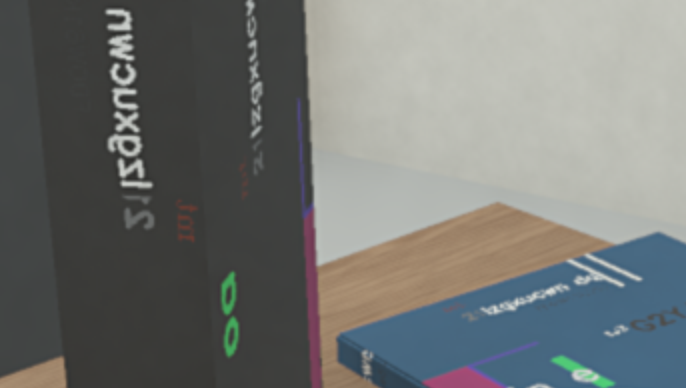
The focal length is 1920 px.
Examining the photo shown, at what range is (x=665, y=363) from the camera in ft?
1.963

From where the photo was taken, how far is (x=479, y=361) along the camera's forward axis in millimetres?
606

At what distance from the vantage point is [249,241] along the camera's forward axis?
1.542 ft

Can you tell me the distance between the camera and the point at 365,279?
0.697 meters

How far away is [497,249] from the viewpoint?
719 mm

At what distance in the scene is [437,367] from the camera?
1.978ft
